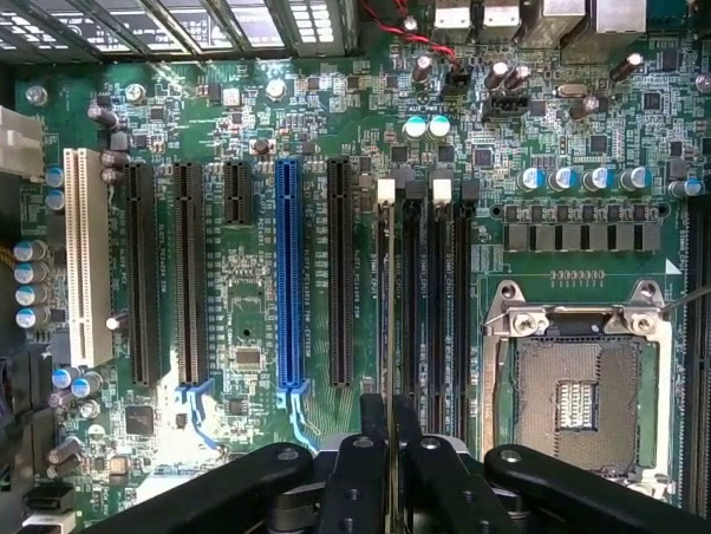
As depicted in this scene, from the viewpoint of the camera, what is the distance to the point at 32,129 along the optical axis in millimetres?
184

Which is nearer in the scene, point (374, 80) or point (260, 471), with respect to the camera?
point (260, 471)

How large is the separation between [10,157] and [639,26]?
0.229 metres

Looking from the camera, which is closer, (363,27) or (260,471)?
(260,471)

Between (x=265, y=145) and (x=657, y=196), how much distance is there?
158 mm

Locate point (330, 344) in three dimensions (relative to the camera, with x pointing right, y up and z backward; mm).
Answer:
(-10, -31, -189)

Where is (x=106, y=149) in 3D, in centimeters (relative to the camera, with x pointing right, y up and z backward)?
(-10.2, 4.8, -18.9)

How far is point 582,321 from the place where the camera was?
0.188 metres

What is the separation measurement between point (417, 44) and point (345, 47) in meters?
0.029

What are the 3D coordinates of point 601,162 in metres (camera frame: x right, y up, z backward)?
(0.098, 0.042, -0.185)

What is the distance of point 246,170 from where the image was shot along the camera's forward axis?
182 millimetres

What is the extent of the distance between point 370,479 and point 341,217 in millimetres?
112

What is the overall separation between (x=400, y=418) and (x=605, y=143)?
0.137 metres

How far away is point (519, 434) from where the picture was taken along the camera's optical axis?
7.48 inches

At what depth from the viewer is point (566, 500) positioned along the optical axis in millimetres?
87

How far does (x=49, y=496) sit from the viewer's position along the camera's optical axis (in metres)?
0.191

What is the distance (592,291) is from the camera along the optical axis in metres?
0.187

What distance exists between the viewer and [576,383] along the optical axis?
0.619 ft

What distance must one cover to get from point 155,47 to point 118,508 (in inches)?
7.61

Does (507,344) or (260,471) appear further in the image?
(507,344)

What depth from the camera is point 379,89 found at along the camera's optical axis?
0.187 metres
